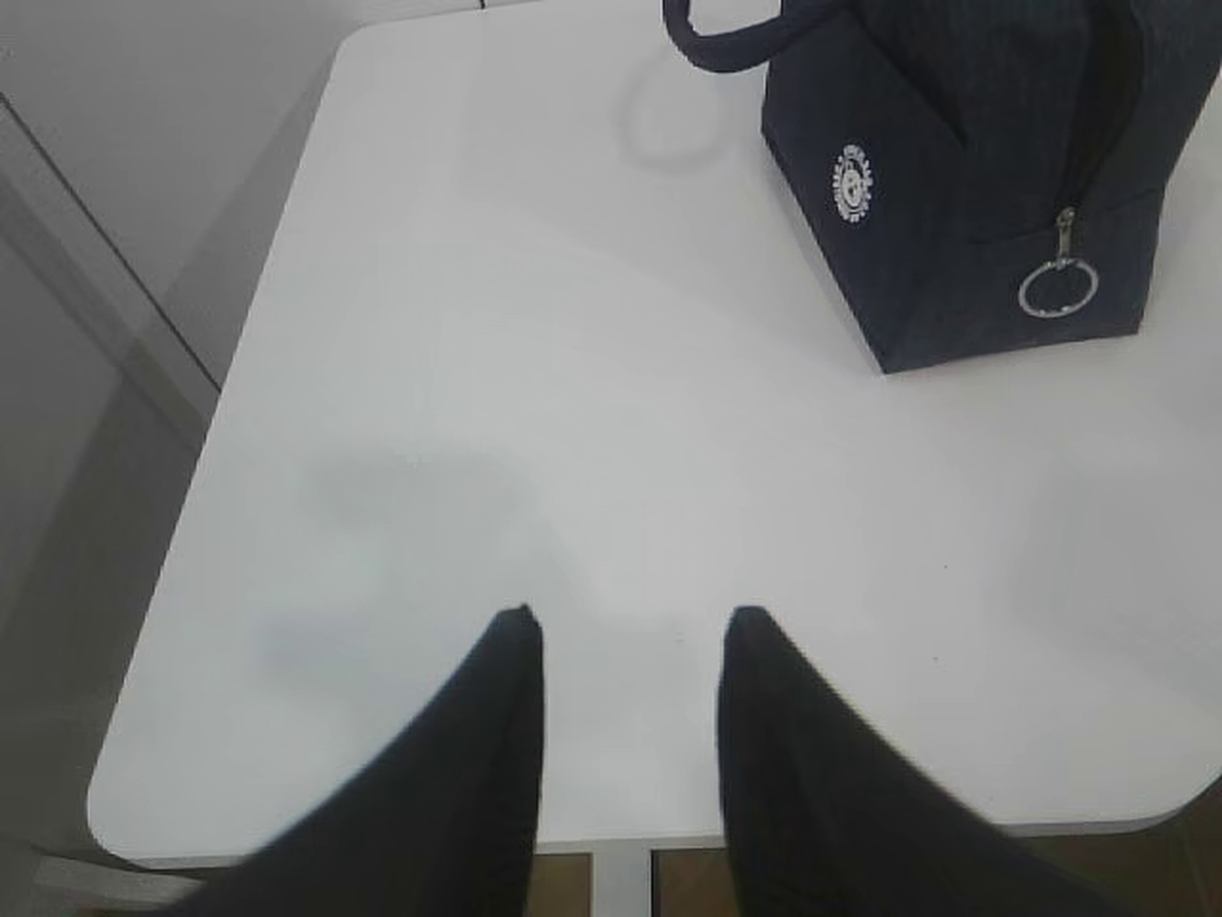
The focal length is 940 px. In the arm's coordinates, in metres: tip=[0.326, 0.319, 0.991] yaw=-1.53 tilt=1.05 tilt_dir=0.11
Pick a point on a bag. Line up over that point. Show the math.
Bag: at (974, 172)
Spot straight below the gripper: below the picture
Error right in the picture ~ 0.116 m
Error up in the picture ~ 0.244 m
Picture right, in the arm's axes = (cos(yaw), sin(yaw)) = (cos(-1.53), sin(-1.53)) = (0.041, -0.999)
Picture up, in the arm's axes = (-sin(yaw), cos(yaw)) = (0.999, 0.041)
Move = error right * picture right + error up * picture up = 0.116 * (0.041, -0.999) + 0.244 * (0.999, 0.041) = (0.249, -0.106) m
Goal = tip + move = (0.326, 0.319) + (0.249, -0.106) = (0.575, 0.213) m
Length of the move = sqrt(0.249**2 + (-0.106)**2) = 0.271 m
Lined up before moving (within 0.02 m)? 0.271 >= 0.02, so no
